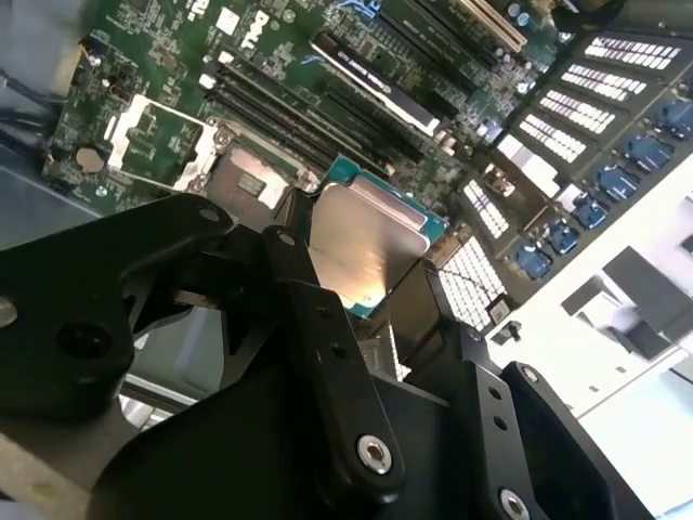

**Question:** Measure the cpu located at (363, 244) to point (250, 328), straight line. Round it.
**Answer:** 6 cm.

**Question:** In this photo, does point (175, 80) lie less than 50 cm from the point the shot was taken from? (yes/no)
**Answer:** Yes.

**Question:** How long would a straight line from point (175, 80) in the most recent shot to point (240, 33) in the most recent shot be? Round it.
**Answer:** 6 cm.

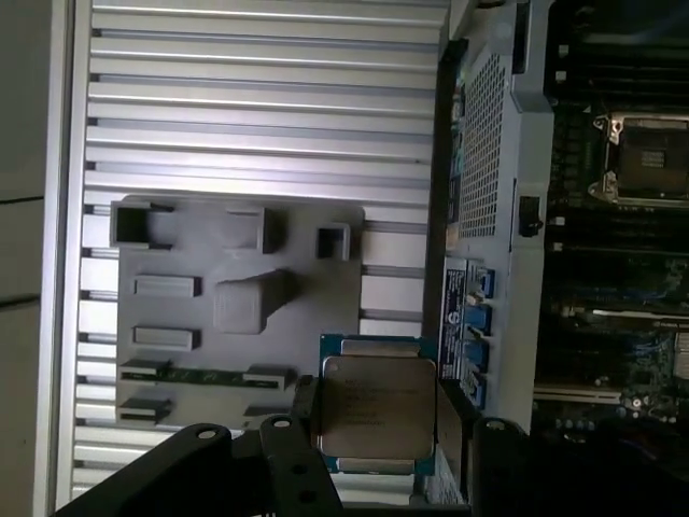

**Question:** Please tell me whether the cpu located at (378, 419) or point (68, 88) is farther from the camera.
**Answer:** Point (68, 88).

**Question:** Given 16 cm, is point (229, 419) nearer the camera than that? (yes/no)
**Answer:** No.

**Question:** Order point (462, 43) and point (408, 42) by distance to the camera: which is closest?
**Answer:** Point (462, 43).

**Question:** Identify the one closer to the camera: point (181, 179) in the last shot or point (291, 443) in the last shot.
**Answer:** Point (291, 443) in the last shot.

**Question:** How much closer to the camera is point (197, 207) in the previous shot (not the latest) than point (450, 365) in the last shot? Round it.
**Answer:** 26 cm.

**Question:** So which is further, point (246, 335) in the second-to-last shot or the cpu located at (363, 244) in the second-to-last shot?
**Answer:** The cpu located at (363, 244) in the second-to-last shot.

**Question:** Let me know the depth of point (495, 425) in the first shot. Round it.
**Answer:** 8 cm.

